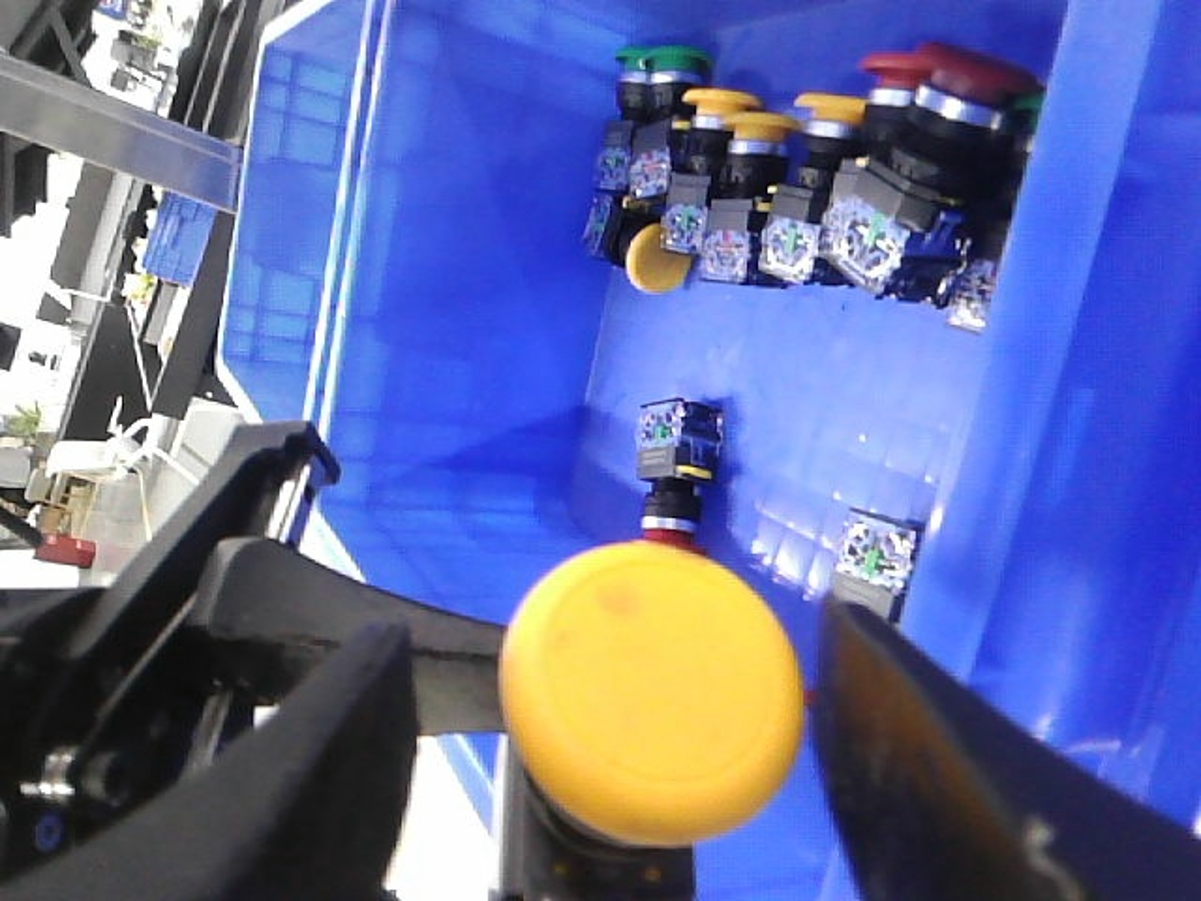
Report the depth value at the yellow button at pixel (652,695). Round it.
0.11m
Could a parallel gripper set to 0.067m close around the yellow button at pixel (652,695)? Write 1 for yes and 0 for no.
1
